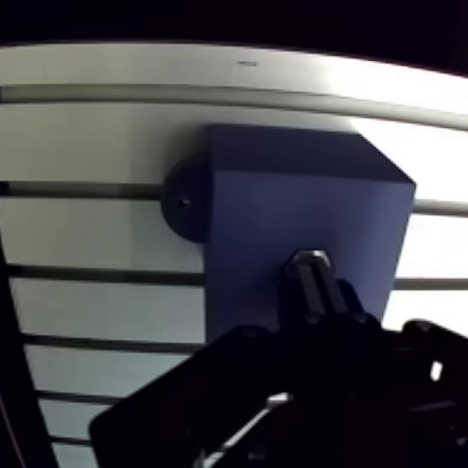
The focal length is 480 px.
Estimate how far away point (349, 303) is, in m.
0.153
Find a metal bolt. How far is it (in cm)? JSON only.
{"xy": [310, 273], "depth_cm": 16.7}
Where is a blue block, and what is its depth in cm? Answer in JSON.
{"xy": [301, 205], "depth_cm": 16.7}
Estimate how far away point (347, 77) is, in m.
0.215
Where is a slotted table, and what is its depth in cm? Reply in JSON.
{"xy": [102, 136], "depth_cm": 22.2}
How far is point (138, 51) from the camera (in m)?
0.205
